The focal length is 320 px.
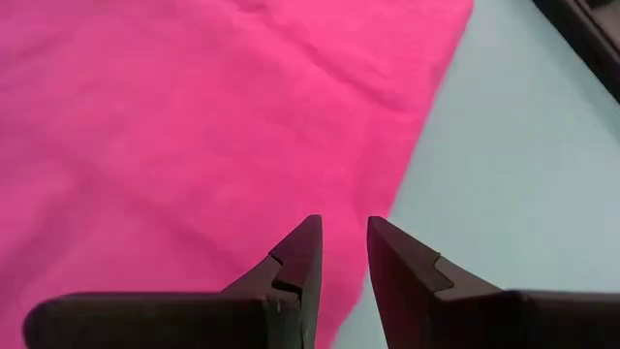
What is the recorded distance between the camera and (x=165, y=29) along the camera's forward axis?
0.16 meters

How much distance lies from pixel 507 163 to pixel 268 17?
173 mm

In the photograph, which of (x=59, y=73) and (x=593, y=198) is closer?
(x=59, y=73)

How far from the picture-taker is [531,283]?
172 mm

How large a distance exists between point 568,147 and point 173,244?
257 millimetres

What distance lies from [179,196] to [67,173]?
0.04 meters

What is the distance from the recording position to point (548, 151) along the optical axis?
211 mm

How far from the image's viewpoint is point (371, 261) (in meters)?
0.10

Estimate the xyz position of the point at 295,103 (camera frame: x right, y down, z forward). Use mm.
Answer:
(-10, -40, 170)

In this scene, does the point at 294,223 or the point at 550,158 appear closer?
the point at 294,223

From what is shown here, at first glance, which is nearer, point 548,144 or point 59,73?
point 59,73

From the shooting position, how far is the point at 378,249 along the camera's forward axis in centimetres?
8.9

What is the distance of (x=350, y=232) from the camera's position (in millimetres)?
154

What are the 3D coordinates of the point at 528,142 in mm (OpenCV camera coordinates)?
(145, -22, 209)

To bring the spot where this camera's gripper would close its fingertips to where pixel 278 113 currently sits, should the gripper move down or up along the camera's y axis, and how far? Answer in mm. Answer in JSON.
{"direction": "up", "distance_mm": 51}

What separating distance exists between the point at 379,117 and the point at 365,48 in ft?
0.16

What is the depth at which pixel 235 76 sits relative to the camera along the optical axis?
0.546 feet

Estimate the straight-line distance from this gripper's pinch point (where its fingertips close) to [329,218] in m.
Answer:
0.04

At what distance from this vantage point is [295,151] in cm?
16.1

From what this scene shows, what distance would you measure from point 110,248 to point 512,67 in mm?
277

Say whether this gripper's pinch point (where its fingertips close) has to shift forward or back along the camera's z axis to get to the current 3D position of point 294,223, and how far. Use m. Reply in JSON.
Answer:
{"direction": "forward", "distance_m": 0.039}

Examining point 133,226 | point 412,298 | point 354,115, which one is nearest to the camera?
point 412,298

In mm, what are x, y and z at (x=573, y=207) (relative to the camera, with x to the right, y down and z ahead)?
(167, 21, 200)

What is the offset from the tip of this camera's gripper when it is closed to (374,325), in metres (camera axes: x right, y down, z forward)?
(0.017, 0.050, 0.034)

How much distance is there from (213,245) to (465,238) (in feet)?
0.43

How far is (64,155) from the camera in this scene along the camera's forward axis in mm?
129

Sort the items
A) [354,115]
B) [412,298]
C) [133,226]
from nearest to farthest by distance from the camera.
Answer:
[412,298] < [133,226] < [354,115]
